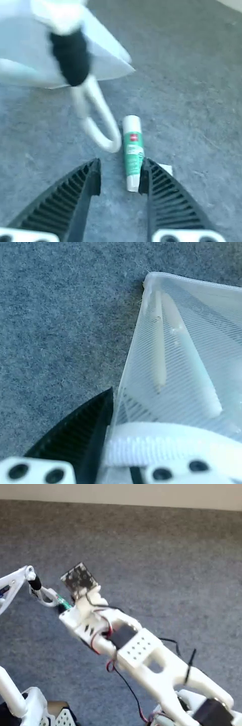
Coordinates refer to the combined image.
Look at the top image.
For my lab report, what is the width of the green-and-white glue stick tube seen at (132, 149) (m)? Reply in plain English. Best guess: 0.021m.
Checking: how far is the grey carpeted counter seen at (212, 101) from the green-and-white glue stick tube seen at (132, 149) (m)? Reply in plain English. Around 0.124m.
What depth would a depth sensor at the camera report for the green-and-white glue stick tube seen at (132, 149) (m)? Reply in plain English. 0.235m from the camera.
Give me the depth of the grey carpeted counter seen at (212, 101). Answer in m. Reply in plain English. Approximately 0.281m.
Let me know the length of the green-and-white glue stick tube seen at (132, 149). Answer in m. Reply in plain English. close to 0.084m
